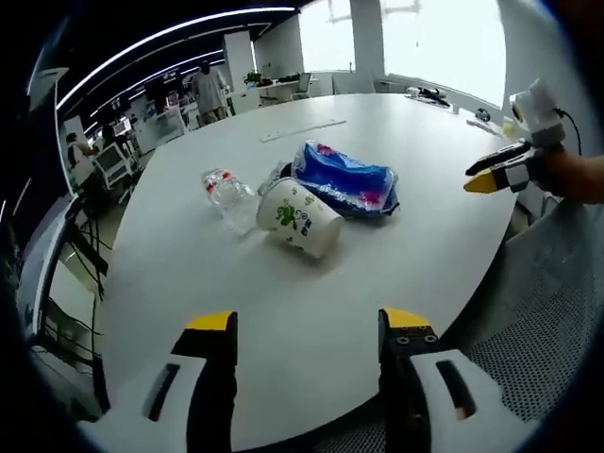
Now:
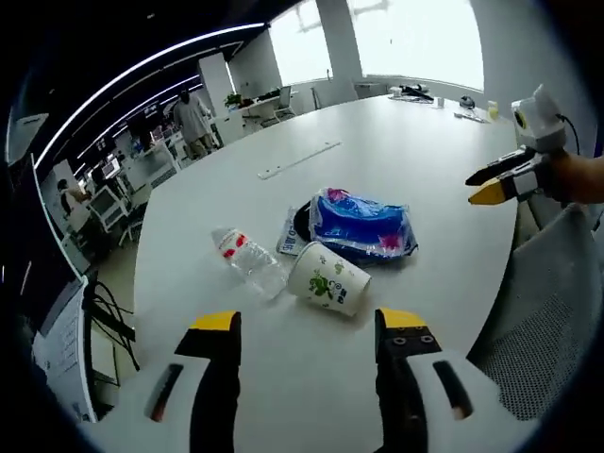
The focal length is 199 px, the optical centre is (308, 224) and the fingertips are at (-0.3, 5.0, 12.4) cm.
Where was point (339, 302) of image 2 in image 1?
[303, 234]
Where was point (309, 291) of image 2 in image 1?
[276, 220]
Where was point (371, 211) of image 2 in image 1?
[355, 166]
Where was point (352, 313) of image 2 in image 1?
[319, 255]
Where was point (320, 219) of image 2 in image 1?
[303, 164]
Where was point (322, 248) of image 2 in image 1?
[296, 184]
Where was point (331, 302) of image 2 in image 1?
[295, 234]
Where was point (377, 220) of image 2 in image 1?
[360, 173]
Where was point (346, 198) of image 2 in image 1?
[334, 154]
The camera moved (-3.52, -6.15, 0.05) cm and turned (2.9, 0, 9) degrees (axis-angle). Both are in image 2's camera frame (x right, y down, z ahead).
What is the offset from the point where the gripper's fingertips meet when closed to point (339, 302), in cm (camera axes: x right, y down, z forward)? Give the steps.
In image 1: (303, 234)
Lens distortion: too large to triangulate
Estimated depth: about 20.0 cm
Right of the camera: about 3.3 cm
Down from the camera: about 8.4 cm
From the fingertips = (right, down, depth) - fingertips = (3.3, 8.4, 20.0) - (-0.3, 5.0, 12.4) = (3.6, 3.4, 7.6) cm
Between the fingers? no
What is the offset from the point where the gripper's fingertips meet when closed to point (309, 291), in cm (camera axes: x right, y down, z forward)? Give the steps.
In image 1: (276, 220)
Lens distortion: small
With the camera's turn undone = (276, 220) rotated by (-2.9, 0, -9) degrees = (277, 235)
Parallax in y = 235 - 291 = -56 px
Pixels from centre = 235 - 224 = 11 px
Depth = (focal length * move down - pixels from centre * move ahead) / parallax = (199 * (-6.15) - 11 * 0.05) / (-56) = (-1223.85 - 0.55) / (-56) = -1224.4 / (-56) = 21.9 cm
Right of the camera: about 0.1 cm
Down from the camera: about 7.6 cm
From the fingertips = (right, down, depth) - fingertips = (0.1, 7.6, 21.9) - (-0.3, 5.0, 12.4) = (0.4, 2.6, 9.5) cm
Between the fingers? no
